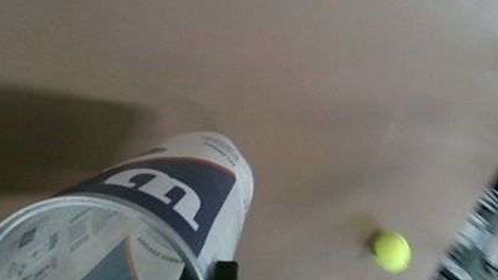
To put the yellow-green tennis ball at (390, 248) dead centre, is aiming the camera a bit more to the left the correct fix?
[a] yes
[b] no

b

If an object sitting exactly at the photo's centre swapped places with the yellow-green tennis ball, which way would that object move, left or right?
[a] right
[b] left

a

